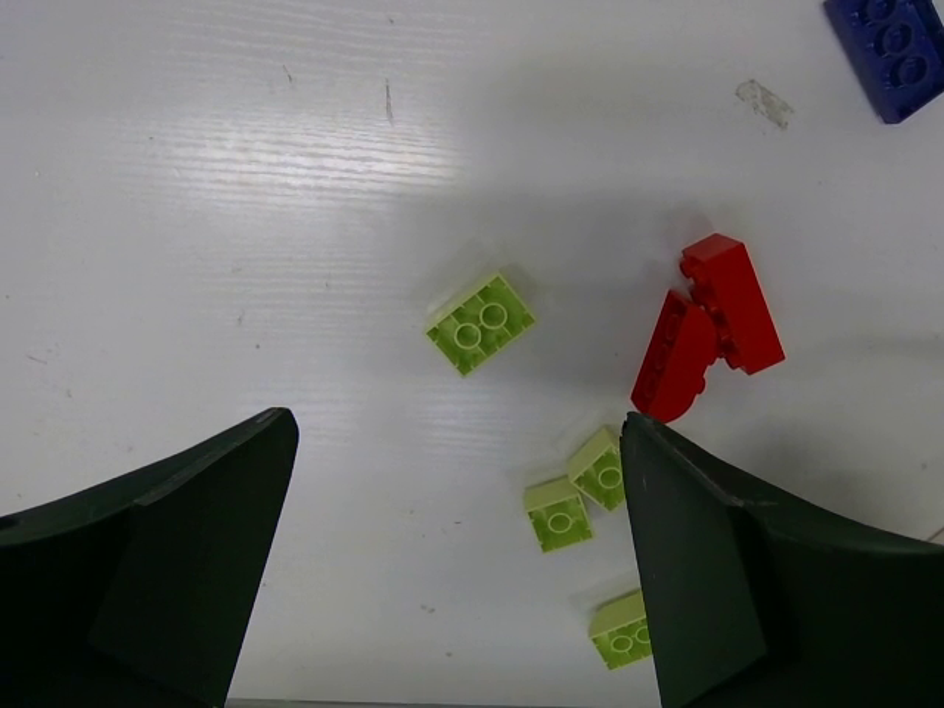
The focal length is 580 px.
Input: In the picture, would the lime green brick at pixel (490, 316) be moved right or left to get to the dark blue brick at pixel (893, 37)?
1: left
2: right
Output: 2
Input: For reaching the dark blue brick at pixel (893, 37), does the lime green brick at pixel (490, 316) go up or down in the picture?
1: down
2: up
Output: 2
